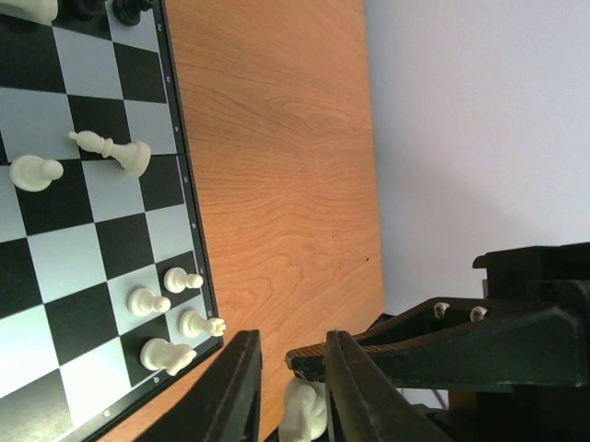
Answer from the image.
The real-world distance between the surface at (47, 58) and the surface at (267, 326) is approximately 26.5 cm.
When the surface at (227, 146) and the surface at (519, 333) are compared by camera distance, the farther is the surface at (227, 146).
The surface at (47, 58) and the surface at (317, 201) differ in depth, and the closer of them is the surface at (47, 58).
